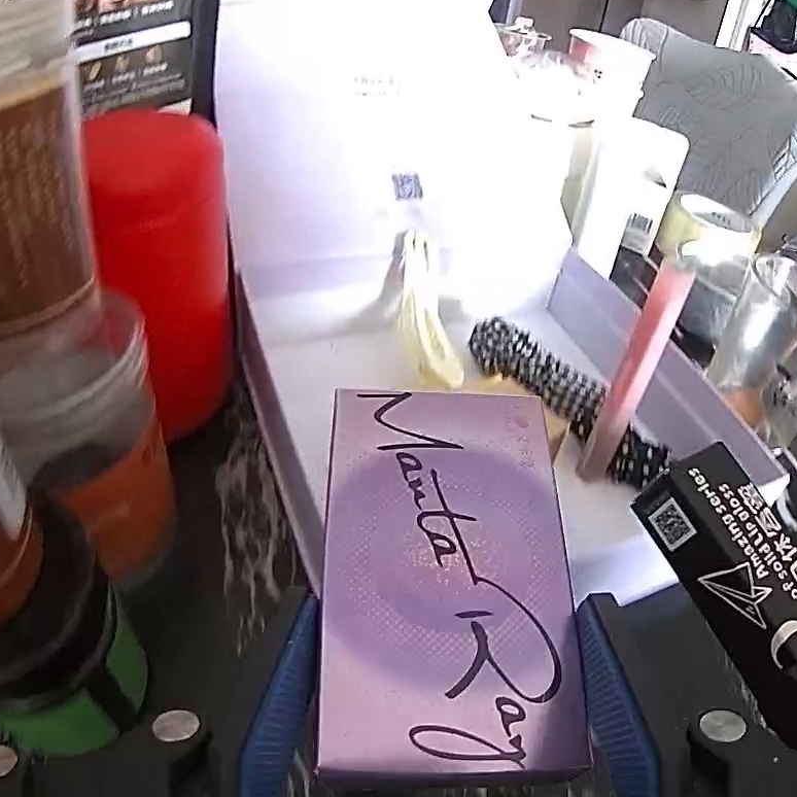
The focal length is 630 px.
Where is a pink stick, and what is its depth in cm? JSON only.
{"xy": [670, 288], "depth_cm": 24.9}
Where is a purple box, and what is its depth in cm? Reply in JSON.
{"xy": [447, 651], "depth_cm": 11.1}
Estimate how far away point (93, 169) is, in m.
0.207
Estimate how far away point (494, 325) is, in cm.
37.2
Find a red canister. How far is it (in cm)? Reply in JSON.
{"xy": [156, 168], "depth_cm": 22.1}
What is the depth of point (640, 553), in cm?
25.1
